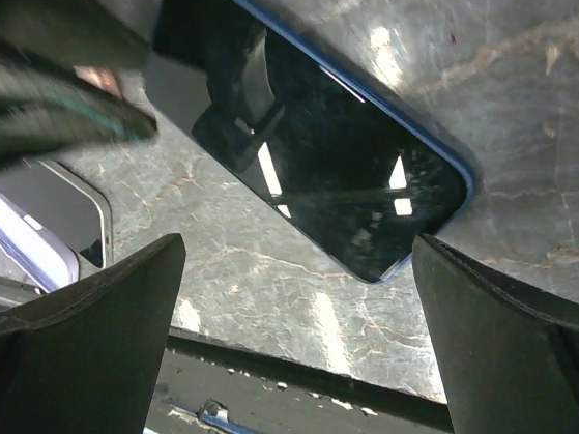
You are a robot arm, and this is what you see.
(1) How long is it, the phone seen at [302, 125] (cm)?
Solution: 15.0 cm.
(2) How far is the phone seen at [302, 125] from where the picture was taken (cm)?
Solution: 16.4 cm.
